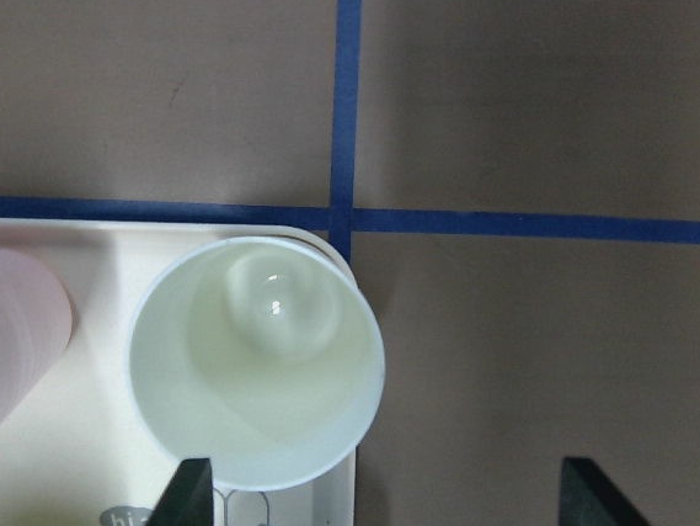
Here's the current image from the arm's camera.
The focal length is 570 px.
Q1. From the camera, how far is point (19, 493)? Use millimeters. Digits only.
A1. 262

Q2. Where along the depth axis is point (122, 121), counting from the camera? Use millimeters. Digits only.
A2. 237

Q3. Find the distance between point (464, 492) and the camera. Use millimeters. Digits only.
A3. 268

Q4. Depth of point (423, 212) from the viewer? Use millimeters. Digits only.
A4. 246

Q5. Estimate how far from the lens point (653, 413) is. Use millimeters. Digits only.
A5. 263

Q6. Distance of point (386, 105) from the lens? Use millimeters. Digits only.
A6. 238

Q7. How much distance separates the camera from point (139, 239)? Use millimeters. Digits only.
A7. 243

